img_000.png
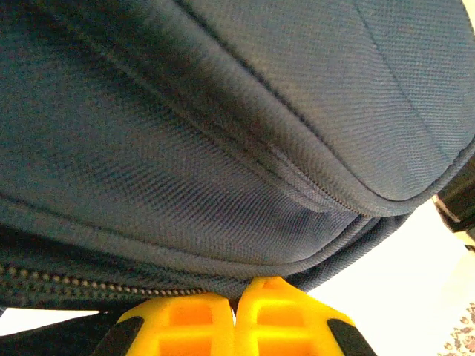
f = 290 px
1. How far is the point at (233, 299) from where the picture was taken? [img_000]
approximately 7.3cm
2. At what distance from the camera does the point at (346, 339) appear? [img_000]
approximately 5.6cm
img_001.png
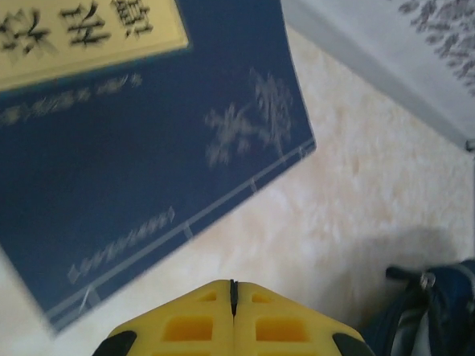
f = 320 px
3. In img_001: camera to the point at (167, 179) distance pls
approximately 14.6cm
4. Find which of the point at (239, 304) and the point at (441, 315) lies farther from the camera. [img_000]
the point at (441, 315)
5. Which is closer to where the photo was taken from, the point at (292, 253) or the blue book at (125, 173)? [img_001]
the blue book at (125, 173)
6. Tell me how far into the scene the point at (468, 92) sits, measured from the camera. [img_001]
approximately 39.9cm
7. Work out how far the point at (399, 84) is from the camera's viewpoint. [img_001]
approximately 35.6cm
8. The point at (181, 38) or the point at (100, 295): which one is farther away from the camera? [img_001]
the point at (181, 38)
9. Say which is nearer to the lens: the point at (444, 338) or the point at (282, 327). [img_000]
the point at (282, 327)
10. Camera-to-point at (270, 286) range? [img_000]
approximately 8.0cm
